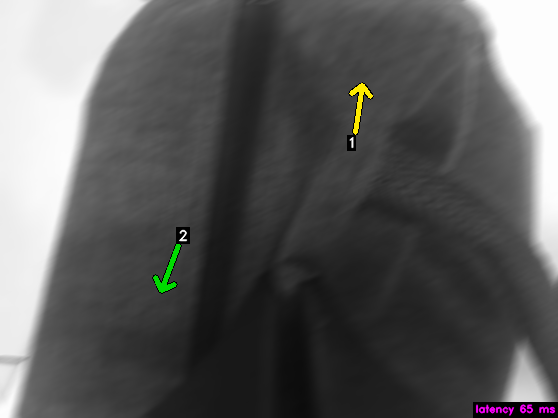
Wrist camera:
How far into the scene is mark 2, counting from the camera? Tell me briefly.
Looking through the camera, mark 2 is about 11 cm away.
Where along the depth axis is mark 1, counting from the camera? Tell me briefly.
The camera depth at mark 1 is 11 cm.
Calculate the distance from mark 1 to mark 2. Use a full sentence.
In the real scene, mark 1 and mark 2 are separated by 7 cm, point to point.
